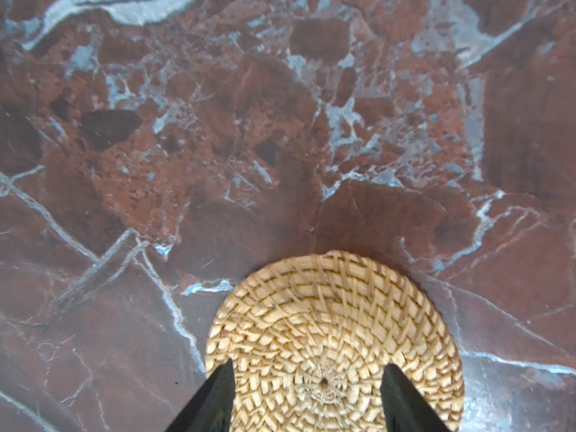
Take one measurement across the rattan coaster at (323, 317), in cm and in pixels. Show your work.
Real size ~ 10.4 cm
Edge pixels: (205, 360), (458, 357)
Apparent size = sqrt((458 - 205)**2 + (360 - 357)**2) = 253 px
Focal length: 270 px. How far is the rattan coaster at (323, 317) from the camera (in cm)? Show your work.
Depth = focal length * real size / apparent size = 270 * 10.4 / 253 = 11.1 cm
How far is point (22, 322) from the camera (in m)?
0.14
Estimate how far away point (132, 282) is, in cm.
12.3
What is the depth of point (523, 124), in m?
0.09
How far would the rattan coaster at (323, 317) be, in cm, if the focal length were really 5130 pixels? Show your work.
Depth = focal length * real size / apparent size = 5130 * 10.4 / 253 = 210.9 cm
